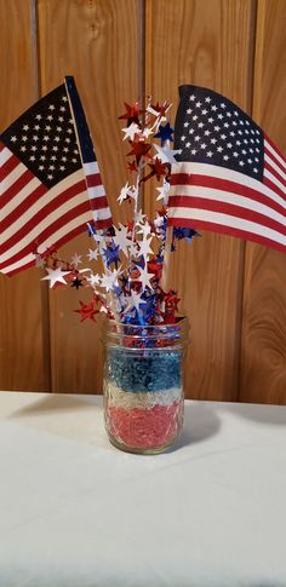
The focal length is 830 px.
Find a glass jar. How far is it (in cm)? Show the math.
Location: (144, 385)
Edge pixels: (141, 453), (147, 326)
Apparent size = √((147 − 141)² + (453 − 326)²) = 127 px
True size ≈ 10.2 cm
Depth = focal length × true size / apparent size = 830 × 10.2 / 127 = 66.7 cm
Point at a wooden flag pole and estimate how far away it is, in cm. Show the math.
Location: (166, 258)
Edge pixels: (164, 291), (170, 226)
Apparent size = √((170 − 164)² + (291 − 226)²) = 65 px
True size ≈ 5.2 cm
Depth = focal length × true size / apparent size = 830 × 5.2 / 65 = 66.4 cm
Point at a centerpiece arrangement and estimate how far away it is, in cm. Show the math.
Location: (135, 297)
Edge pixels: (132, 105), (137, 452)
Apparent size = √((137 − 132)² + (452 − 105)²) = 347 px
True size ≈ 27.8 cm
Depth = focal length × true size / apparent size = 830 × 27.8 / 347 = 66.5 cm
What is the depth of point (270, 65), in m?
0.755
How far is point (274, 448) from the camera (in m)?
0.691
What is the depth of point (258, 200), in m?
0.653
